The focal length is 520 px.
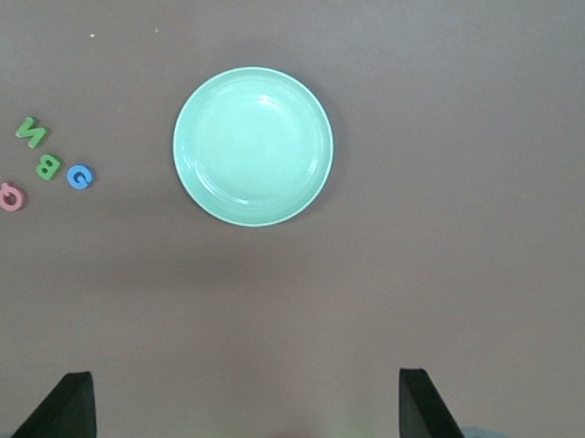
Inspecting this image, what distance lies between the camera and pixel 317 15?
62.1 centimetres

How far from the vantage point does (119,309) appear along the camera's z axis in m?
0.71

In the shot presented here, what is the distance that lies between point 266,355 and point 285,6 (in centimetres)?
46.5

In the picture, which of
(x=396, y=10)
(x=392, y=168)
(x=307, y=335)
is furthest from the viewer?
(x=307, y=335)

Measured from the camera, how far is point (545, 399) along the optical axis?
74.3cm

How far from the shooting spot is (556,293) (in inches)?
27.73

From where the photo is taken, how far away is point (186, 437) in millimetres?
763

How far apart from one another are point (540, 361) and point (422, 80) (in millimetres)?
420

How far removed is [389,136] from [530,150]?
0.18 meters

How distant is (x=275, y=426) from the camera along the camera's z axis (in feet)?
2.48

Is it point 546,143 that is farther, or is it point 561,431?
point 561,431

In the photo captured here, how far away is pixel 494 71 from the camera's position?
25.02 inches

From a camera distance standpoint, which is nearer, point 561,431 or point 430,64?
point 430,64

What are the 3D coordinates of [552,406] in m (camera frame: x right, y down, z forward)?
(0.366, 0.264, 0.746)

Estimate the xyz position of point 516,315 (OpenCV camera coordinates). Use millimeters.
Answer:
(303, 131, 713)

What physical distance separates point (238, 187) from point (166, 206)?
0.329 feet

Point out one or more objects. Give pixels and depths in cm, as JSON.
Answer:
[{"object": "pale green plate", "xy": [253, 146], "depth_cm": 65.7}]

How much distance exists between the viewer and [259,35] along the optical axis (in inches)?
24.68
